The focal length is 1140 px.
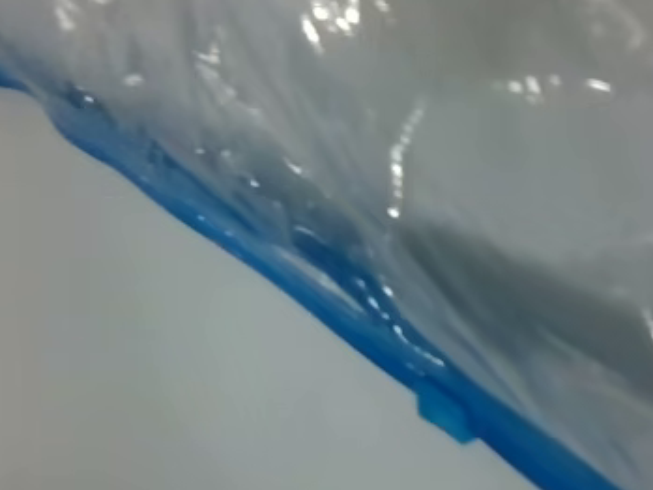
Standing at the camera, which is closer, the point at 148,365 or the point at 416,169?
the point at 416,169

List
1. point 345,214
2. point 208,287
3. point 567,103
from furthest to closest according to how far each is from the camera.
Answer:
point 208,287 → point 345,214 → point 567,103

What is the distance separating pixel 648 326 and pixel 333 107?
6.3 cm

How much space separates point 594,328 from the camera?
0.14 m

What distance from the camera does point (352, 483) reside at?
0.20 m

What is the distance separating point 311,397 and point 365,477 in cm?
1.8

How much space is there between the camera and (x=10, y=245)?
0.32 m

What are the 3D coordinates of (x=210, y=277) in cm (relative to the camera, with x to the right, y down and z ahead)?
(-2.3, 0.6, 22.6)

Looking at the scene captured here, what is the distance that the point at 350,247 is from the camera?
0.593 ft

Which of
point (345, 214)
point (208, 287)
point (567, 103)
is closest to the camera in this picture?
point (567, 103)

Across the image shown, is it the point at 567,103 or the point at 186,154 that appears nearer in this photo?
the point at 567,103

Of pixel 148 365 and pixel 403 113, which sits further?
pixel 148 365

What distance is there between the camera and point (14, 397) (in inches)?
14.14

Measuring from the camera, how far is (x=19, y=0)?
26.4 centimetres

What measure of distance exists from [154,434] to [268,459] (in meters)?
0.05

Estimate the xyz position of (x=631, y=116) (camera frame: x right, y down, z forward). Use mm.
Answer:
(34, -14, 127)

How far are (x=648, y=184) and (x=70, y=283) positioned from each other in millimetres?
192

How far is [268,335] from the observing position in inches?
8.40

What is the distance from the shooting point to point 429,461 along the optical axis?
18.0 cm

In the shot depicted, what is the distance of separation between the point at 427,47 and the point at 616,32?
0.03 m

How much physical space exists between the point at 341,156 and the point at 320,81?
0.01 metres

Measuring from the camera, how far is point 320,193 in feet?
0.60

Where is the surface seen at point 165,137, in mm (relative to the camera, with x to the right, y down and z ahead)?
(-31, -21, 223)
